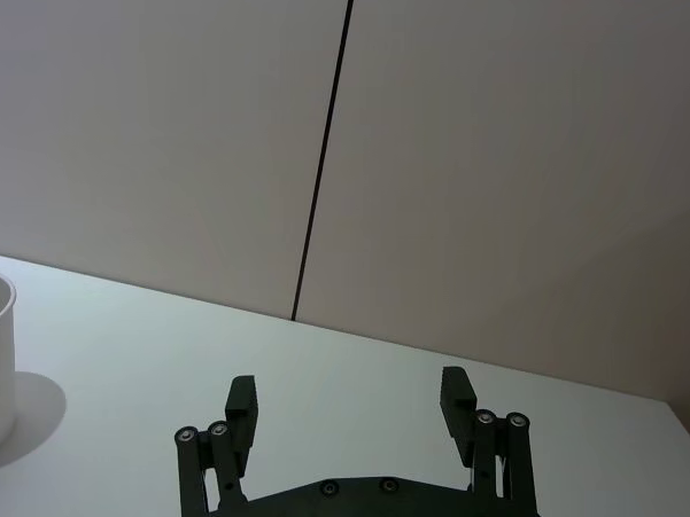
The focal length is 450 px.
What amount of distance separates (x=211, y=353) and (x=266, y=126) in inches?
8.75

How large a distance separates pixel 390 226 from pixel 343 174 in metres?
0.068

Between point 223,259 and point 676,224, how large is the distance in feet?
1.418

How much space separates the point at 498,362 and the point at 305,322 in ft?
0.719

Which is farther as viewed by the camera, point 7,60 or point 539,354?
point 539,354

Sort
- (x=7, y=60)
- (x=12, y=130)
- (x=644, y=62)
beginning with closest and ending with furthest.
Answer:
(x=644, y=62), (x=7, y=60), (x=12, y=130)

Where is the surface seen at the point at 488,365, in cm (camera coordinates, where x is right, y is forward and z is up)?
(15.9, 50.5, -11.9)

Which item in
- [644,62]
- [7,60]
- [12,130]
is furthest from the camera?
[12,130]

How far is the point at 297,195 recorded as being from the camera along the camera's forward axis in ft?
1.422

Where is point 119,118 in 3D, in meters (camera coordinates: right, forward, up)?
(-0.209, 0.413, 0.130)

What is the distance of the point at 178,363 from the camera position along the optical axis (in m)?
0.418

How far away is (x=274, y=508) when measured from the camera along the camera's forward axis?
0.111m

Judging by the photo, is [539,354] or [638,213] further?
[539,354]

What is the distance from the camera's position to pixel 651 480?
1.358 ft

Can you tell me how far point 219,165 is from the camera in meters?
0.427

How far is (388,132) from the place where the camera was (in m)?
0.395

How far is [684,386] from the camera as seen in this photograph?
0.493m

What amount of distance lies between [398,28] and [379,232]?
181 mm

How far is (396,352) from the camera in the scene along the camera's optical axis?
0.493 meters

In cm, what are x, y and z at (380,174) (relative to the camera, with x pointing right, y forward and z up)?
(3.3, 41.5, 7.7)

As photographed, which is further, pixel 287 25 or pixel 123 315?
pixel 123 315

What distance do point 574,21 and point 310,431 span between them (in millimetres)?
387

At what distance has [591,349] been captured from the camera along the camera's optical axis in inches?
18.98
